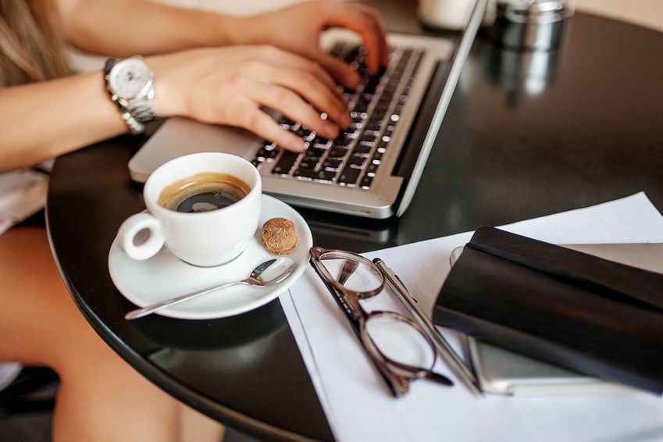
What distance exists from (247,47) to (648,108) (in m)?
0.59

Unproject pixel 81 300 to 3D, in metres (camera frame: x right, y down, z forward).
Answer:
(-0.24, 0.07, 0.51)

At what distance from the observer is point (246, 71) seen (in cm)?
75

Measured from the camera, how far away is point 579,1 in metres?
1.49

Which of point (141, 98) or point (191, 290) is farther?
point (141, 98)

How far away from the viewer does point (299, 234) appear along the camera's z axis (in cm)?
55

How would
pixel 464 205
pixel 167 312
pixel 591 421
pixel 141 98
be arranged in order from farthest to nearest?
pixel 141 98 > pixel 464 205 > pixel 167 312 > pixel 591 421

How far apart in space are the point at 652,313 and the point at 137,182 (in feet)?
1.85

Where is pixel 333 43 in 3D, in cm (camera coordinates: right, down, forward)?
(0, -33, 100)

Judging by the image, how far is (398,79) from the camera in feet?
2.82

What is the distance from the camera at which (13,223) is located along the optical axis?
0.74 metres

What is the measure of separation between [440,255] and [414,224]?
65 mm

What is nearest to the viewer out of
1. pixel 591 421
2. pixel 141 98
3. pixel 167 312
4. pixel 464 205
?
pixel 591 421

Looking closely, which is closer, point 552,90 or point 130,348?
point 130,348

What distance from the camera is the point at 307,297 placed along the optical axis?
50 cm

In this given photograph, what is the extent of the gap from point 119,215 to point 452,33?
722 mm

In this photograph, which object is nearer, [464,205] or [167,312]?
[167,312]

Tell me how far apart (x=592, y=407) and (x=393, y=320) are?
163mm

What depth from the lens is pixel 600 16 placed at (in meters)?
1.06

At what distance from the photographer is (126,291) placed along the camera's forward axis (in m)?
0.49

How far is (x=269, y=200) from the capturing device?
1.94 feet

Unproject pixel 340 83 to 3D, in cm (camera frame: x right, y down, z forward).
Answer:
(1, -21, 85)

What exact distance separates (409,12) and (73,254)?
861 millimetres
